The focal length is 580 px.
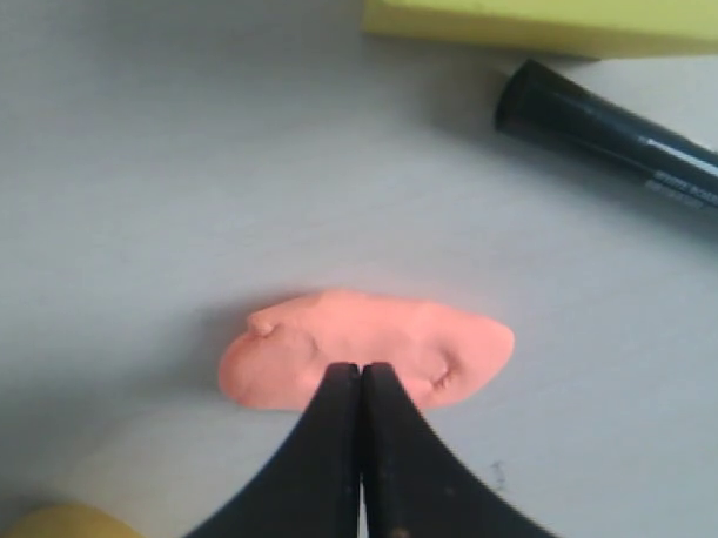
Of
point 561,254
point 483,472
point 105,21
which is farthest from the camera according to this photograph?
point 483,472

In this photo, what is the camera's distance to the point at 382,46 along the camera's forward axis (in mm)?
137

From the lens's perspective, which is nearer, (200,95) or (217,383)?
(200,95)

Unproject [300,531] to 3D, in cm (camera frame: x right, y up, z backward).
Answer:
(-0.6, -2.8, -6.4)

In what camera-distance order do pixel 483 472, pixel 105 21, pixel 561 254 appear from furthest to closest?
1. pixel 483 472
2. pixel 561 254
3. pixel 105 21

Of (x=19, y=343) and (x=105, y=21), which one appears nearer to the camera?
(x=105, y=21)

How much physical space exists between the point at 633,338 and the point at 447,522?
0.387 feet

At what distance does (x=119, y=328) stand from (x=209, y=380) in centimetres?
2.8

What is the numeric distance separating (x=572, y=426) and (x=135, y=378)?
12.5 cm

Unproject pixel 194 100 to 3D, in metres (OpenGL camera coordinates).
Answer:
(-0.040, 0.041, -0.139)

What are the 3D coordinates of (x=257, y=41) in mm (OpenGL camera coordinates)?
(-24, 54, -136)

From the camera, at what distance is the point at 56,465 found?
0.170m

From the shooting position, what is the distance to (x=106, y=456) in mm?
169

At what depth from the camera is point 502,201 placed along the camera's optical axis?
0.150 metres

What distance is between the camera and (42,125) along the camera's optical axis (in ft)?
0.460

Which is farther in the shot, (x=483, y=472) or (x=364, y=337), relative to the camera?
(x=483, y=472)

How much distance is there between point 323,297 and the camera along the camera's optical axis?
0.476 ft

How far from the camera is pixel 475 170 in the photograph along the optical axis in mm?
147

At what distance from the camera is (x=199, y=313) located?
15.6cm

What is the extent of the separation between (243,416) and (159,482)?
0.033 meters

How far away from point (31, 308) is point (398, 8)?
0.414ft

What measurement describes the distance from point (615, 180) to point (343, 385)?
93 millimetres

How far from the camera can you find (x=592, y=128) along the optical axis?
131mm
